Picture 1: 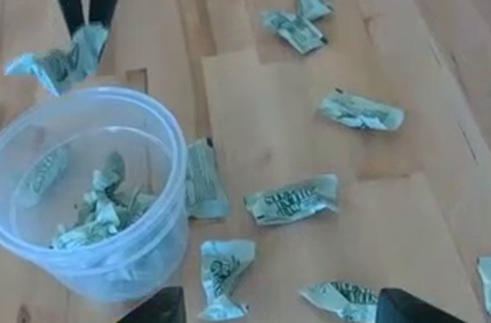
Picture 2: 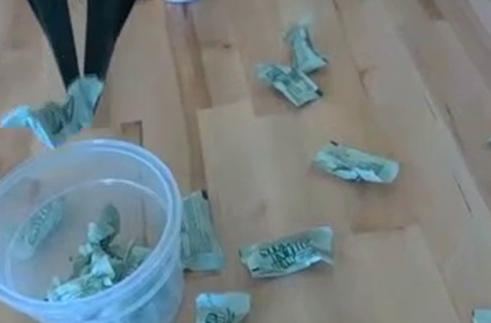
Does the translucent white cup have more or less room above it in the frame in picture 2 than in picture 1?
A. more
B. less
A

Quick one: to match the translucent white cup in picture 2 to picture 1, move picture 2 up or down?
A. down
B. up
B

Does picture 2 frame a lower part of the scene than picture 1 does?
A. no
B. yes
A

